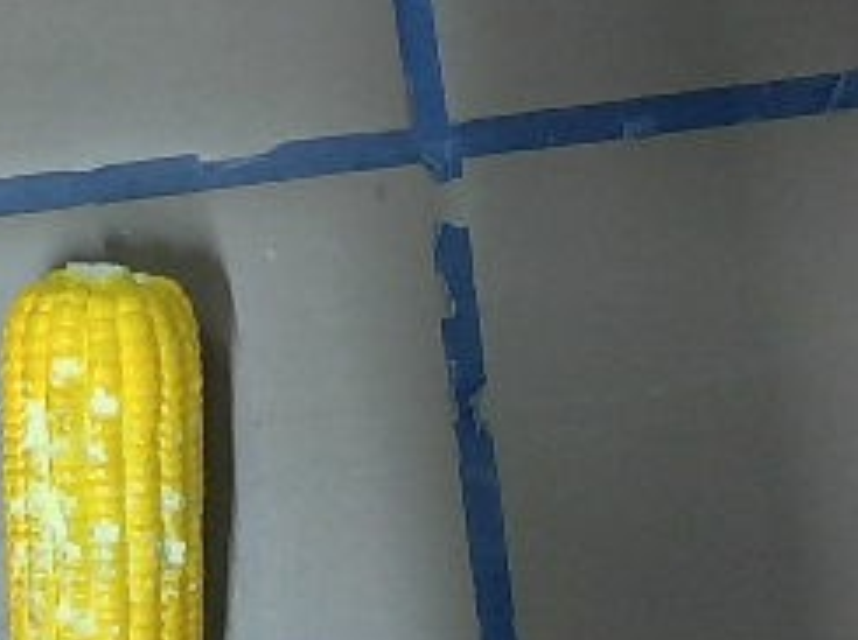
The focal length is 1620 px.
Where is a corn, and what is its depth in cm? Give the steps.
Position in the image: (103, 337)
Edge pixels: (12, 619), (201, 619)
Size in pixels = 201 − 12 = 189 px
True size ≈ 4.6 cm
Depth = focal length × true size ÷ size in pixels = 1620 × 4.6 ÷ 189 = 39.4 cm
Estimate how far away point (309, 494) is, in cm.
43.5
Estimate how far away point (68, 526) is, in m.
0.389
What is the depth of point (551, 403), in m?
0.429
